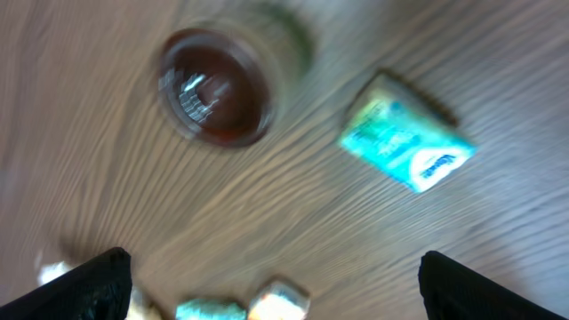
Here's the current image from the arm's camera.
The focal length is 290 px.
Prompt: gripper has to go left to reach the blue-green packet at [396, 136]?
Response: No

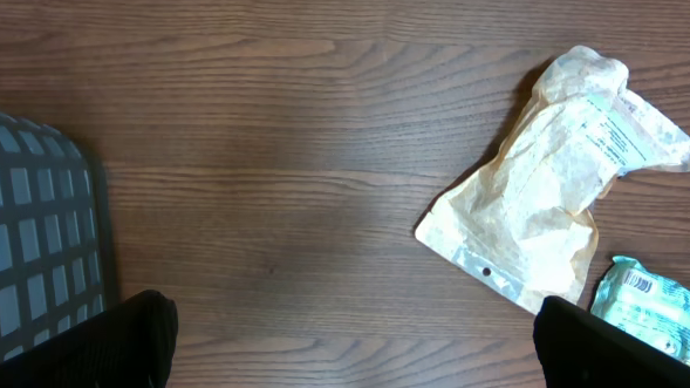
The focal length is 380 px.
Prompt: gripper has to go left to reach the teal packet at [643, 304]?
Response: No

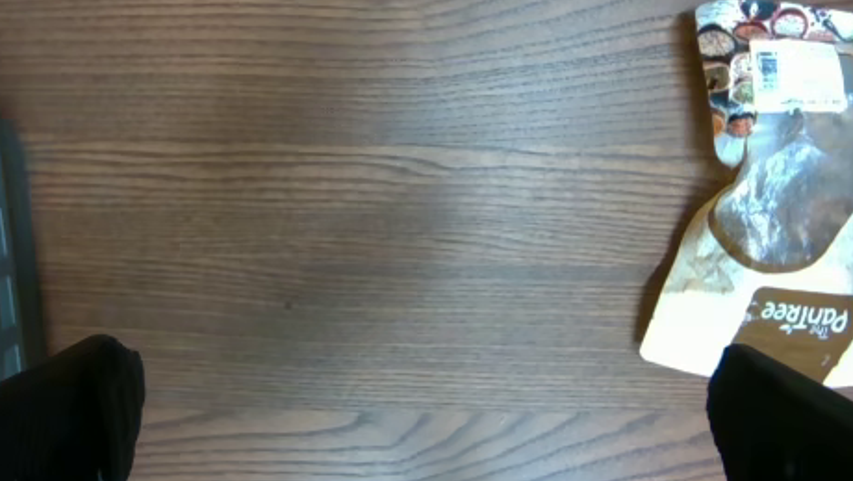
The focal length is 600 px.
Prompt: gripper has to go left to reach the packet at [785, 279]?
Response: No

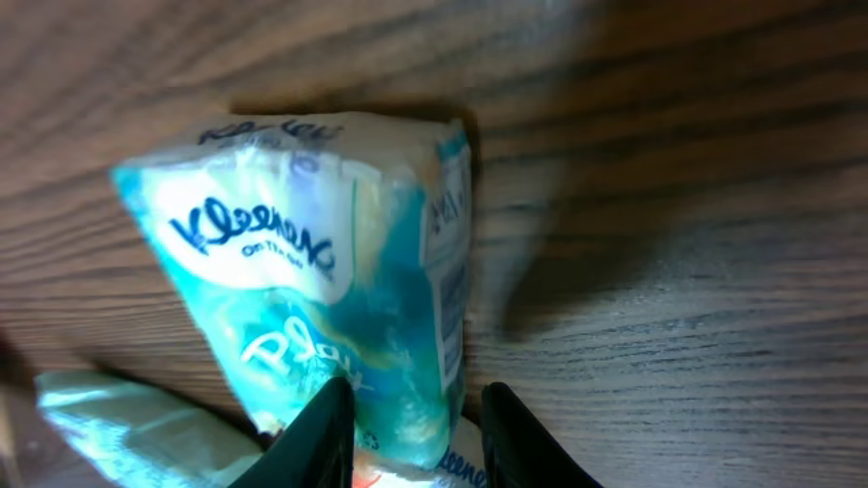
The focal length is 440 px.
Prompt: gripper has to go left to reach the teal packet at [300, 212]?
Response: Yes

